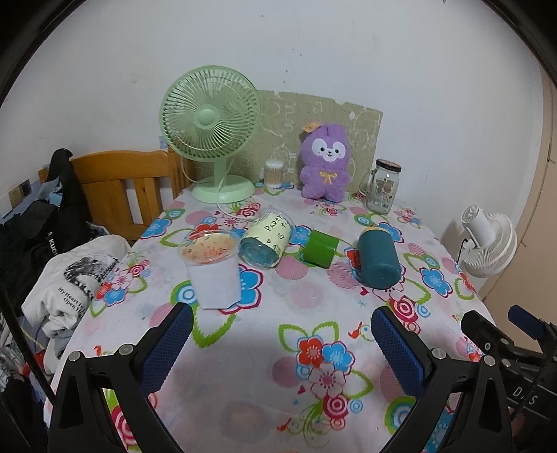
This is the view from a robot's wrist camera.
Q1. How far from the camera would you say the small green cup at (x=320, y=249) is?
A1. 32.2 cm.

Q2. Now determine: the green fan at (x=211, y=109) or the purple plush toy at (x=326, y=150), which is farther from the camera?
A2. It would be the purple plush toy.

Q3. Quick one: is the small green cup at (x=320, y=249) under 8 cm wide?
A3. yep

